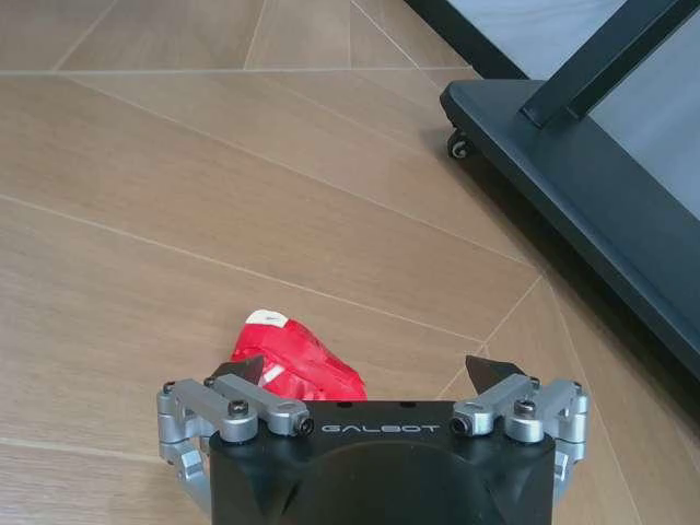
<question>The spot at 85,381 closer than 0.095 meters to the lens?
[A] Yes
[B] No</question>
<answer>B</answer>
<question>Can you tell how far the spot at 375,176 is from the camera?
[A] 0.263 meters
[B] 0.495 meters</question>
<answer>B</answer>
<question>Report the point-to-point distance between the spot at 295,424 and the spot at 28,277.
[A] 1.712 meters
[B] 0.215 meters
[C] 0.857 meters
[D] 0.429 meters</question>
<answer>B</answer>
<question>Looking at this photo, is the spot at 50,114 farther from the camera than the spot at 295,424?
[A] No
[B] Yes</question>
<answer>B</answer>
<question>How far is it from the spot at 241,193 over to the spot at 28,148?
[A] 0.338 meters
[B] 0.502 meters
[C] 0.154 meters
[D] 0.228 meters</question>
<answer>C</answer>
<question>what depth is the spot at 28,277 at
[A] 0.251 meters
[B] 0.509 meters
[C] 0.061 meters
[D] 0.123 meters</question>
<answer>A</answer>
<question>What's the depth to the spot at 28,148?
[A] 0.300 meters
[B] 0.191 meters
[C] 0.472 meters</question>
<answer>A</answer>
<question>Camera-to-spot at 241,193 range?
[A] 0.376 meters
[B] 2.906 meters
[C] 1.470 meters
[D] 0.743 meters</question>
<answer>A</answer>
